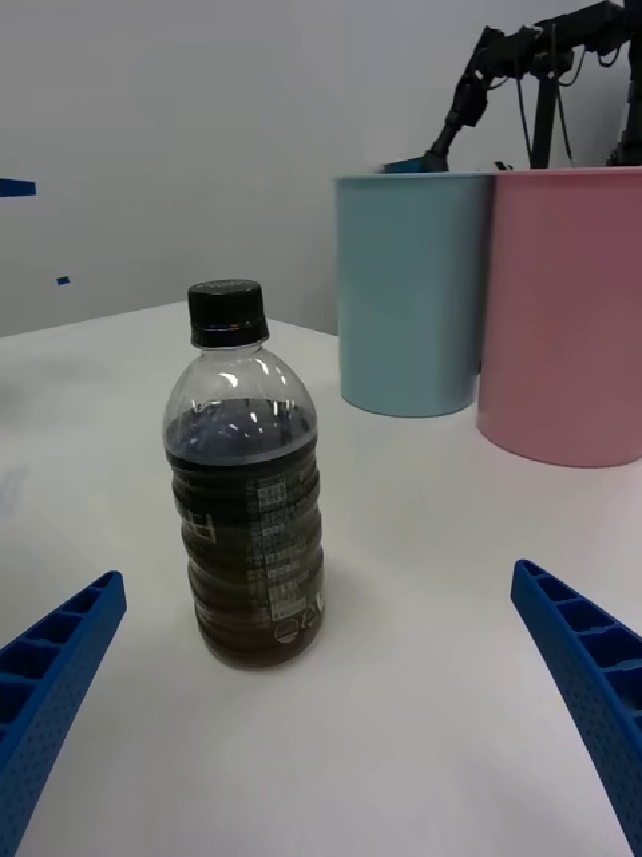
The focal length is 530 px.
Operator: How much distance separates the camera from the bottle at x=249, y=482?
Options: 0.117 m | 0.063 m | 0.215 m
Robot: 0.215 m
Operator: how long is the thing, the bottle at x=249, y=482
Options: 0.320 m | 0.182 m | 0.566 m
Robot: 0.182 m
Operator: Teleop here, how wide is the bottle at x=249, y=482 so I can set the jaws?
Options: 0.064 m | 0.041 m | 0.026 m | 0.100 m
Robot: 0.064 m
